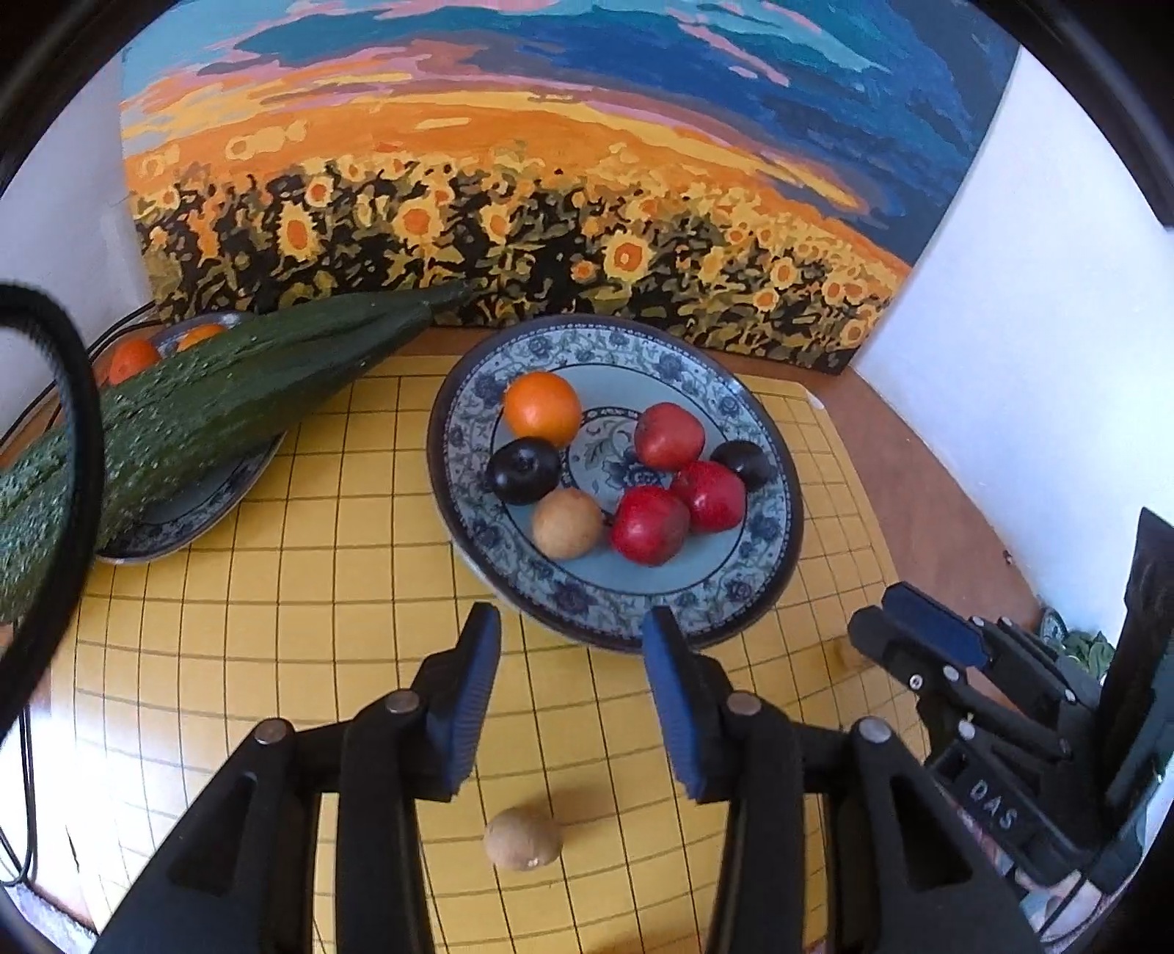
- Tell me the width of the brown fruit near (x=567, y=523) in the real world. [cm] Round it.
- 3 centimeters
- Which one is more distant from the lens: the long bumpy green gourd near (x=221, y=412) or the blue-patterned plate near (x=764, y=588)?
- The blue-patterned plate
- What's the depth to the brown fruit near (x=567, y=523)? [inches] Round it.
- 6 inches
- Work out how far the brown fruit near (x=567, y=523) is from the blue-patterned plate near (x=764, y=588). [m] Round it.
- 0.09 meters
